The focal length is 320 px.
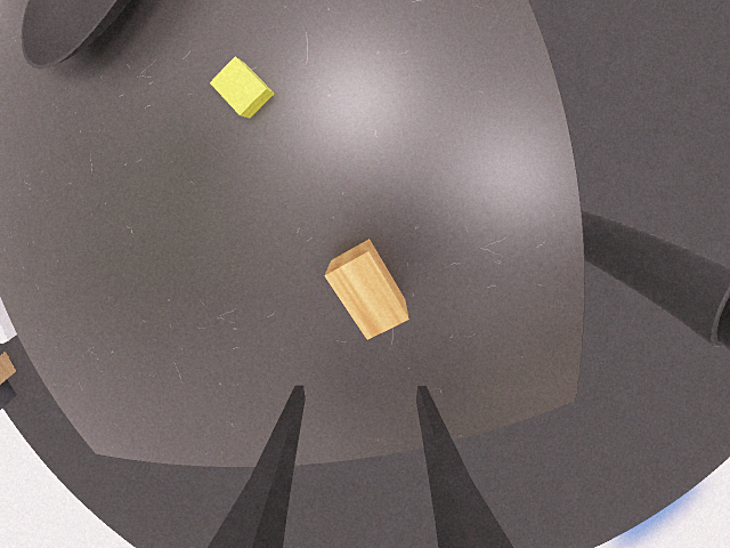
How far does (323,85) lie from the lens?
161 mm

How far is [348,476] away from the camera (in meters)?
1.341

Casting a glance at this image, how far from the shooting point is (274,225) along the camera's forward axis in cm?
19.1

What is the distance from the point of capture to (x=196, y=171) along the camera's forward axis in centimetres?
18.0

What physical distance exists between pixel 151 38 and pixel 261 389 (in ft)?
0.929

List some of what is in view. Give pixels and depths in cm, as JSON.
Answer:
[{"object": "block", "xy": [367, 290], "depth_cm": 17.4}]

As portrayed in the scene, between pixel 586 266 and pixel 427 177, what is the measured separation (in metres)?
1.074

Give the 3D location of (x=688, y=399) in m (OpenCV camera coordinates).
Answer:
(2.148, 0.830, 1.214)

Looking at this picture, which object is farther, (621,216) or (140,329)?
(621,216)

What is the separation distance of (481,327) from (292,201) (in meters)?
0.151

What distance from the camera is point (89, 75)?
15.0 centimetres

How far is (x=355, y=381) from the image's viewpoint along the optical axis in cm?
23.0

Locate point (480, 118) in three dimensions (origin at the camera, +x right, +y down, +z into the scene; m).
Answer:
(0.068, -0.092, 0.165)

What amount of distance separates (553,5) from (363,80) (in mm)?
1091

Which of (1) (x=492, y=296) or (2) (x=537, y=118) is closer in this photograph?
(2) (x=537, y=118)

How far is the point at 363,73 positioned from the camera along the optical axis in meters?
0.159

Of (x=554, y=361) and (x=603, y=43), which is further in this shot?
(x=603, y=43)

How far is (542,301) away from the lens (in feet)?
0.668
